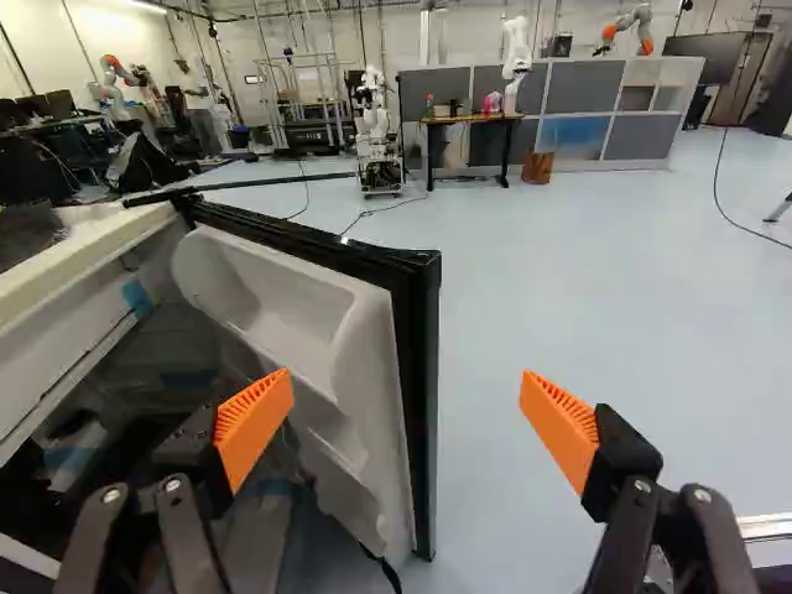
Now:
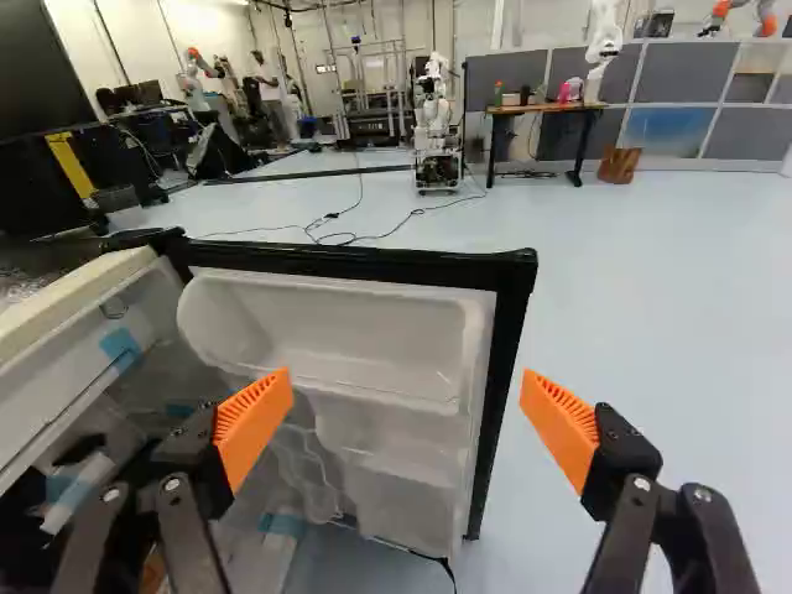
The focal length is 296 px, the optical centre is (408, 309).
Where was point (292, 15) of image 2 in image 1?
[216, 25]
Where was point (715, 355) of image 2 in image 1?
[623, 309]
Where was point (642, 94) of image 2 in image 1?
[551, 106]
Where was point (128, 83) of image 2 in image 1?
[32, 93]
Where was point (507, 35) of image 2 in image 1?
[434, 53]
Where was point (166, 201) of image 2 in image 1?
hidden
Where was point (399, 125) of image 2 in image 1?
[337, 135]
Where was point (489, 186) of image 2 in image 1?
[429, 189]
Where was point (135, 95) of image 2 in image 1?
[42, 106]
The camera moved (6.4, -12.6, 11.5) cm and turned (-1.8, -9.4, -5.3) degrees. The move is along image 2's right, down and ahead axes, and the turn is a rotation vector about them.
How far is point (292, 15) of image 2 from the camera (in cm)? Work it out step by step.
In image 1: (216, 25)
Lens distortion: too large to triangulate
Estimated depth ≈ 675.4 cm
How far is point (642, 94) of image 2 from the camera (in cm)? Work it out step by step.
In image 1: (551, 106)
Lens distortion: small
Without the rotation = (551, 106) rotated by (1.8, 9.4, 5.3) degrees = (643, 87)
Disparity in y = 87 - 94 = -7 px, too small to triangulate
Estimated depth ≈ 286.3 cm
